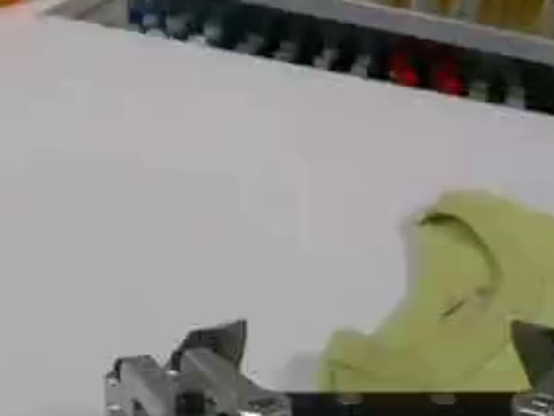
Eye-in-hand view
| measured depth of pixel x=28, y=219 | 0.361 meters |
| pixel x=91, y=77 depth (from camera) | 0.520 meters |
| estimated depth of pixel x=223, y=282 | 0.336 meters |
| depth of pixel x=361, y=160 | 0.460 meters |
| pixel x=113, y=286 camera distance | 0.325 meters |
| pixel x=91, y=77 distance from pixel x=28, y=219 | 0.193 meters |
| pixel x=73, y=288 observed depth | 0.321 meters |
| depth reading for pixel x=407, y=113 | 0.540 meters |
